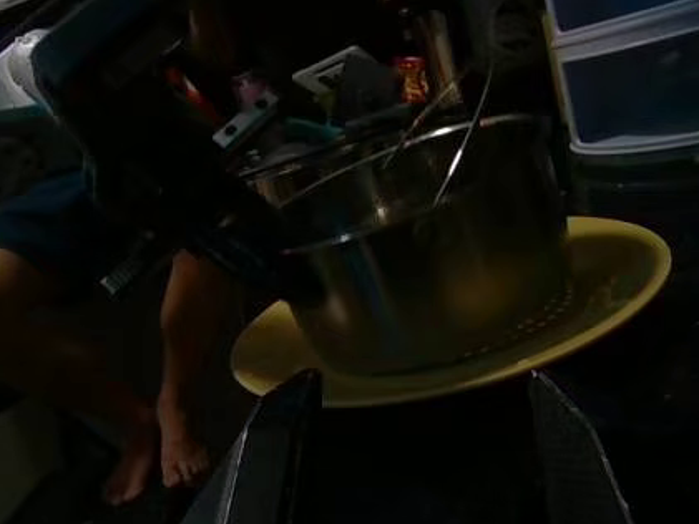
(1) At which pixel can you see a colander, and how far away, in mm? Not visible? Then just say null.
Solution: x=424, y=252, 265 millimetres
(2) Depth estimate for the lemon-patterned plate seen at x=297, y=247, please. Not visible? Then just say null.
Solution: null
